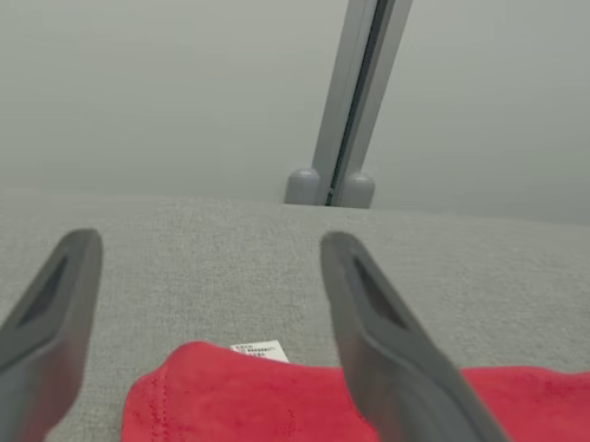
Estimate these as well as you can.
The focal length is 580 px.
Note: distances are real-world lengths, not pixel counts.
distance from point column 20, row 122 to point column 258, row 222 is roughly 0.414 m
The z-distance from the camera to point column 20, row 122 is 0.662 m.
Comparing how far point column 169, row 189 and point column 358, row 369 are from the camera, the nearer is point column 358, row 369.
Looking through the camera, point column 462, row 157 is about 0.752 m away.
The distance of point column 462, row 157 from point column 169, row 189 is about 0.371 m.
In this image, the depth of point column 213, row 189 is roughly 0.742 m.
Along the camera's viewing axis, point column 258, row 222 is 0.405 m out.
